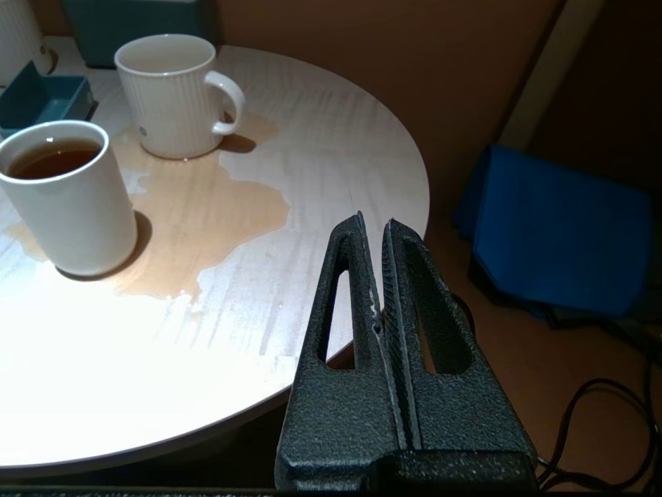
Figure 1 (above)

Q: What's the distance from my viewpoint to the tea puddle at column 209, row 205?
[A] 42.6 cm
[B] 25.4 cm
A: [A] 42.6 cm
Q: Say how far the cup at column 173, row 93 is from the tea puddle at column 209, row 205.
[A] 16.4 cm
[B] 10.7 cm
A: [B] 10.7 cm
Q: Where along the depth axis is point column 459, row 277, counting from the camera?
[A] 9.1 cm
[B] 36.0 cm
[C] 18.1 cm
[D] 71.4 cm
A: [D] 71.4 cm
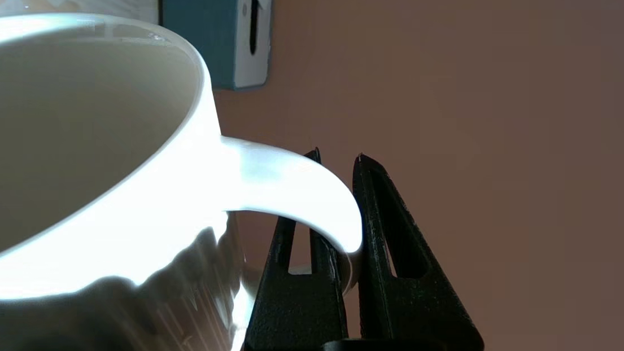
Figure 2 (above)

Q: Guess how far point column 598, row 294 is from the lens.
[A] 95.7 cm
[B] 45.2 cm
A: [B] 45.2 cm
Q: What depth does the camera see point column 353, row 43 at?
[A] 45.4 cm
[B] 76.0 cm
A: [A] 45.4 cm
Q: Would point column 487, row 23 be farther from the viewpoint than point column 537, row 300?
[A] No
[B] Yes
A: [A] No
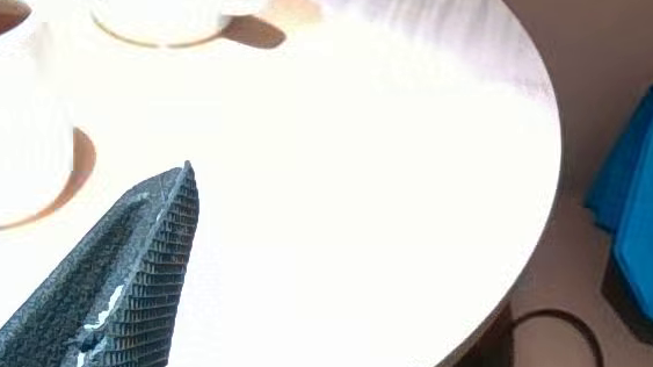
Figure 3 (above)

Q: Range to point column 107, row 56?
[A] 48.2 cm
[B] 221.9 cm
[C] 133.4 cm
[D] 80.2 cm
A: [A] 48.2 cm
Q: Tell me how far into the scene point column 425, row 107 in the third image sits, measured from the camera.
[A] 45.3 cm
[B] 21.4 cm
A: [A] 45.3 cm
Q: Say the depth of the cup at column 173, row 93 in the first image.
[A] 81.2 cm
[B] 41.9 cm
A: [B] 41.9 cm
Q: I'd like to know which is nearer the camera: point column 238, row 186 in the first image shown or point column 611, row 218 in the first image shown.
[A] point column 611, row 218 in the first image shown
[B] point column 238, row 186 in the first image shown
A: [B] point column 238, row 186 in the first image shown
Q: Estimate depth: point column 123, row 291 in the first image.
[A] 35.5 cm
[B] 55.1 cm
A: [A] 35.5 cm
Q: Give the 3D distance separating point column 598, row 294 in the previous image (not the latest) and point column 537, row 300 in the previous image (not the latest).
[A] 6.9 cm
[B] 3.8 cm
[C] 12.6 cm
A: [A] 6.9 cm
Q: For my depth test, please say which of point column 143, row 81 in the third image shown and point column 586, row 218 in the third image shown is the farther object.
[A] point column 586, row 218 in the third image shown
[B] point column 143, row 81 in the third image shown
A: [A] point column 586, row 218 in the third image shown
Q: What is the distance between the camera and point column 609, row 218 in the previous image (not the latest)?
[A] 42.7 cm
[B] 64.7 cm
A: [A] 42.7 cm
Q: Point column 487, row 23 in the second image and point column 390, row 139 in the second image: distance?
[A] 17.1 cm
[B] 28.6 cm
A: [A] 17.1 cm
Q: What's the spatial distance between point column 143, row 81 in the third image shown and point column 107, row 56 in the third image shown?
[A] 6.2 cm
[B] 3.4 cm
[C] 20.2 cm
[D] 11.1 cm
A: [B] 3.4 cm
